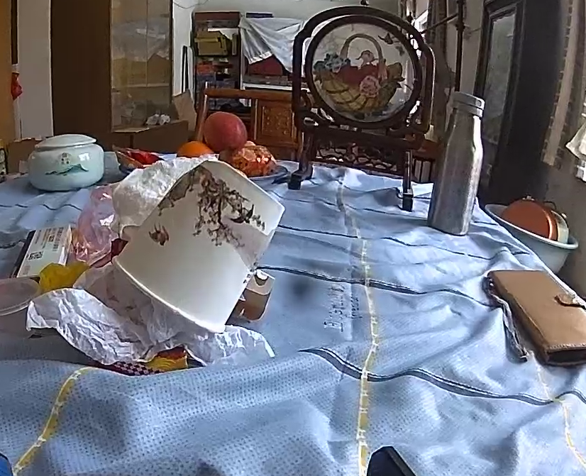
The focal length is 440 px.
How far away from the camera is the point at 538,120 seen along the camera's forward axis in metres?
1.639

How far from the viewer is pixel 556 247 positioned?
1.310m

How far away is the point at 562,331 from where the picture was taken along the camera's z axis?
33.5cm

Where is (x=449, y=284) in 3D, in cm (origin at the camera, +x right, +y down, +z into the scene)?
(16.6, 4.1, 44.1)

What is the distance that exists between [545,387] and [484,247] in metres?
0.351

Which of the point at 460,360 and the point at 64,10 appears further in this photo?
the point at 64,10

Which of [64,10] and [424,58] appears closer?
[424,58]

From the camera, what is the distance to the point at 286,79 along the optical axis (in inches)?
206.65

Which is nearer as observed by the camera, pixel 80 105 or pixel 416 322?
pixel 416 322

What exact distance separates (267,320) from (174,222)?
12.4 centimetres

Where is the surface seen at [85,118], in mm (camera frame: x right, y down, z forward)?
(-1220, -790, 2428)

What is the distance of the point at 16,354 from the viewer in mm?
229

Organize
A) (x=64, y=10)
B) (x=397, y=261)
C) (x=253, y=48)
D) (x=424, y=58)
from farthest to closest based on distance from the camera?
1. (x=253, y=48)
2. (x=64, y=10)
3. (x=424, y=58)
4. (x=397, y=261)

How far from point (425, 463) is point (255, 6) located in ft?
18.683

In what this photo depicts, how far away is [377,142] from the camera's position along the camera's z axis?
790mm

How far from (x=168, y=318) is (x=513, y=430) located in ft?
0.717

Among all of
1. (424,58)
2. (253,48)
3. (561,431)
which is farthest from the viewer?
(253,48)

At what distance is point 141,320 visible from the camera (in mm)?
228

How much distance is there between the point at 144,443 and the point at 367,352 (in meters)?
0.169

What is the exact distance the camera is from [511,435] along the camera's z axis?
212 millimetres

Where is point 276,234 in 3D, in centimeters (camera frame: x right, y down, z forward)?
(-1.9, -0.4, 49.8)

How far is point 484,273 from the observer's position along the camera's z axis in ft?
1.632

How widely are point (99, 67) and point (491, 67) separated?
2.184 metres
